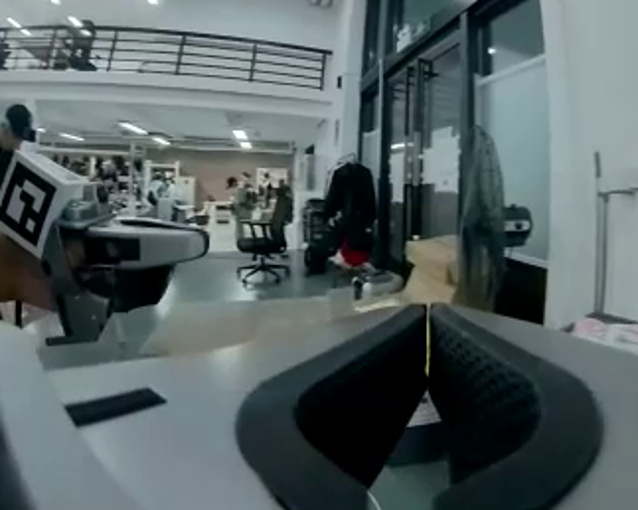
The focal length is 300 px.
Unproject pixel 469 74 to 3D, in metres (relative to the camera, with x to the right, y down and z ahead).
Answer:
(1.022, -1.278, 1.668)

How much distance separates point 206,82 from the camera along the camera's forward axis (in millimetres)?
4675

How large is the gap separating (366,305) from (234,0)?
229.46 inches

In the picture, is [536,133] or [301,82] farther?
[301,82]

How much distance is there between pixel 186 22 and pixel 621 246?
21.277 feet

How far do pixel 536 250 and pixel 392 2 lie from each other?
3.534 m

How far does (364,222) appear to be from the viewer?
11.422 ft

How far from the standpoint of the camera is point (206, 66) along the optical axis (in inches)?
178.95

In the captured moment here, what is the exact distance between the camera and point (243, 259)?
483.1cm

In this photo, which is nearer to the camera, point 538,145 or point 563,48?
point 563,48

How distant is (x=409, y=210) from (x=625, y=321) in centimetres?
238.6

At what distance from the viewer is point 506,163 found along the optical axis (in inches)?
61.38

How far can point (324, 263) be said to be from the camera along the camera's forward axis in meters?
4.261

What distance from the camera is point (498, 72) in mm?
1484

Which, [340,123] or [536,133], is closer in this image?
[536,133]

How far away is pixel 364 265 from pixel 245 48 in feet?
14.039

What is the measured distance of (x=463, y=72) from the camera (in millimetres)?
1714

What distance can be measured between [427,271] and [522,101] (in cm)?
120.6

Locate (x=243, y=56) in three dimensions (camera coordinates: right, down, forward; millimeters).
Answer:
(-1557, -3317, 4701)

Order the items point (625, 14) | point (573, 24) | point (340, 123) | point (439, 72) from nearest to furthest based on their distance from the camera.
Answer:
point (625, 14)
point (573, 24)
point (439, 72)
point (340, 123)

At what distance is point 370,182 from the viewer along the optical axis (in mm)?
3487

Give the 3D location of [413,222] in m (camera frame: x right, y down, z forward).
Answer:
(0.904, -0.294, 2.824)

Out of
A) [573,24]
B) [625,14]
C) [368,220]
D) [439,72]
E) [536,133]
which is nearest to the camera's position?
[625,14]
